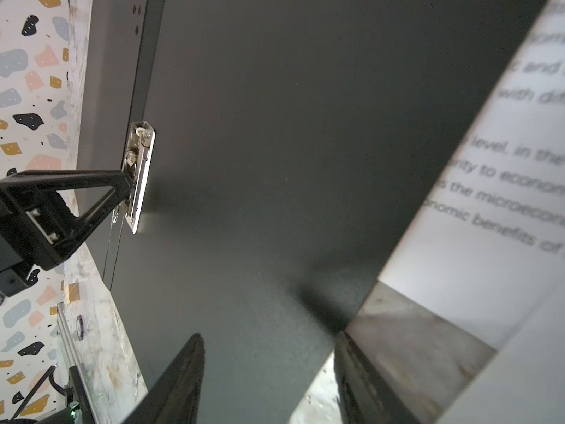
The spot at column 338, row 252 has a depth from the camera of 10 centimeters.
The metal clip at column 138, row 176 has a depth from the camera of 21 centimeters.
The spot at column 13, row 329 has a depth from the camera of 51 centimeters.
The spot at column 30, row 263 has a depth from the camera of 16 centimeters.
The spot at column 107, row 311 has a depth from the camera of 30 centimeters.
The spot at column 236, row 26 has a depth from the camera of 13 centimeters.
